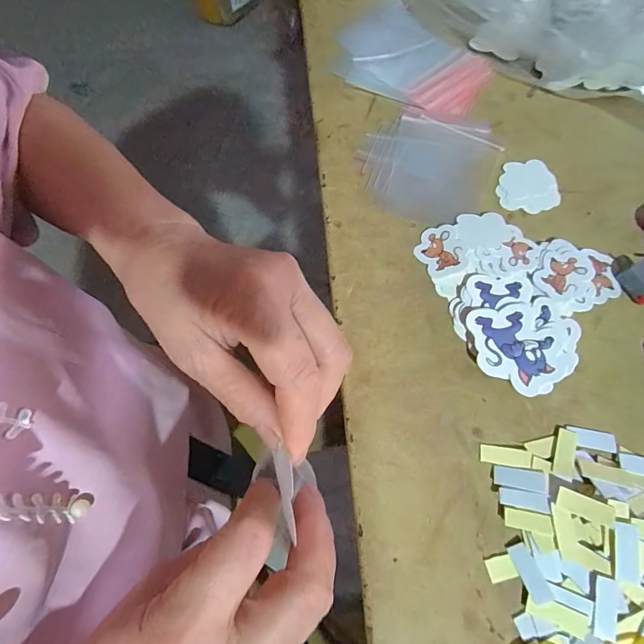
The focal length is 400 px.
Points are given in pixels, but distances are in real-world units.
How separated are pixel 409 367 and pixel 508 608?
0.457 ft

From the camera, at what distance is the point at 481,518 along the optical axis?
228 mm

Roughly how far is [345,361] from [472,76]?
0.986ft

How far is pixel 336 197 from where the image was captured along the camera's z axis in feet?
1.009

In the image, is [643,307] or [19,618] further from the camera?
[643,307]

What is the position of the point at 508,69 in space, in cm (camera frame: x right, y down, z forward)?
(16.2, -21.9, 34.4)

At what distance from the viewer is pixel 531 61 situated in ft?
1.118

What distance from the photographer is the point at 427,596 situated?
8.50 inches

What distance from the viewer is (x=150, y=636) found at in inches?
5.79

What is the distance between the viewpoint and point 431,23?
36.2 centimetres

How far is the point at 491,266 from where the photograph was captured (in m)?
0.275

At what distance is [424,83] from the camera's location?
1.092ft

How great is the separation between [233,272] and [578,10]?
410 millimetres

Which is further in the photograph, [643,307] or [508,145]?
[508,145]

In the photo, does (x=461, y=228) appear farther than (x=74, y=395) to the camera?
Yes

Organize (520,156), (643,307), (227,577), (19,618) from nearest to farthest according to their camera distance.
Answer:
(227,577) → (19,618) → (643,307) → (520,156)

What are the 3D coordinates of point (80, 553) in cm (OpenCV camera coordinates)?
(-14.0, 13.4, 22.9)

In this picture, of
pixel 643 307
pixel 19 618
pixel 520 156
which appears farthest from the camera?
pixel 520 156

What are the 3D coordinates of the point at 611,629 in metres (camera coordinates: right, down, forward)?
(0.147, 0.155, 0.201)

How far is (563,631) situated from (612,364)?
0.511 feet

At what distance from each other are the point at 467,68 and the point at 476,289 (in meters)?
0.210

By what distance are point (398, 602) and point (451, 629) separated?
0.098ft

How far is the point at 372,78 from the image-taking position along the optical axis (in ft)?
1.125
